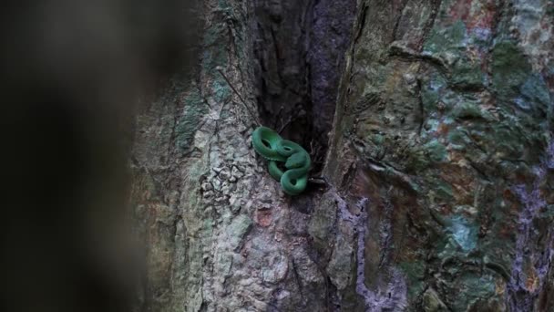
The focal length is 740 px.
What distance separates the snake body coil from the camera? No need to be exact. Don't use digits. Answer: One hundred twenty-six centimetres.
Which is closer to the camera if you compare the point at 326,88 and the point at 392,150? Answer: The point at 392,150.
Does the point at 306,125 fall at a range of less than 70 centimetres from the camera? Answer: No.
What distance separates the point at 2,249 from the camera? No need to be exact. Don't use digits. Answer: Seventy-two centimetres.
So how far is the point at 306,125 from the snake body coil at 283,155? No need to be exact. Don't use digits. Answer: Thirty-four centimetres.
